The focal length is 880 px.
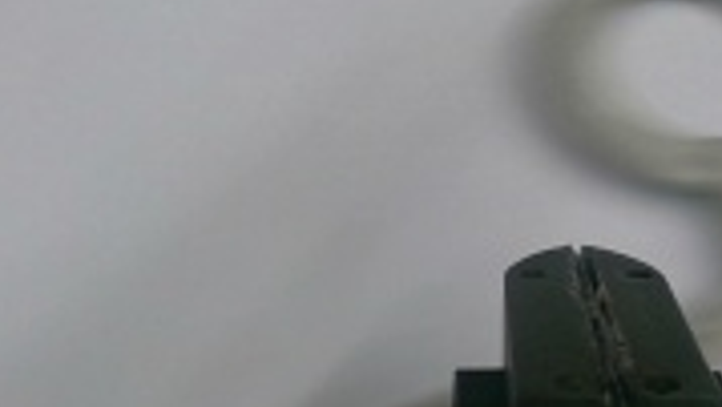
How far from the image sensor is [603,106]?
0.18 meters

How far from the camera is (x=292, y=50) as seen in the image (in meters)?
0.20

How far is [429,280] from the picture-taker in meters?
0.17

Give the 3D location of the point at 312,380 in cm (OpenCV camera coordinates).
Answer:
(-0.8, 3.3, 16.2)

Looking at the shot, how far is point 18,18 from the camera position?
0.22 m

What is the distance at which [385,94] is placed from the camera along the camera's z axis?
193 millimetres

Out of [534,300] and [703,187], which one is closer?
[534,300]

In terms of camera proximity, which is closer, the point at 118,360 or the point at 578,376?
the point at 578,376

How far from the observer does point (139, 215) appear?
18.5 cm

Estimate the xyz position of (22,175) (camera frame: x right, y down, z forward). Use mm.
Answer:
(-68, -5, 194)

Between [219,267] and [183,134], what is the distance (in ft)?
0.11

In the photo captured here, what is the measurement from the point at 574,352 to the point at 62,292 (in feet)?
0.40

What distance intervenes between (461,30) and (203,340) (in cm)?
8.9

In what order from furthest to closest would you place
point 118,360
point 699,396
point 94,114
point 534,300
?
point 94,114 > point 118,360 > point 534,300 > point 699,396

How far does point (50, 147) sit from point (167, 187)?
0.092 ft

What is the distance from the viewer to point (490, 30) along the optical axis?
0.20 metres

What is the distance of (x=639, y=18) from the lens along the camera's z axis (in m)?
0.20

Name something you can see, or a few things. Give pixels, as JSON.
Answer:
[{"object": "blurred hanger", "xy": [582, 62]}]
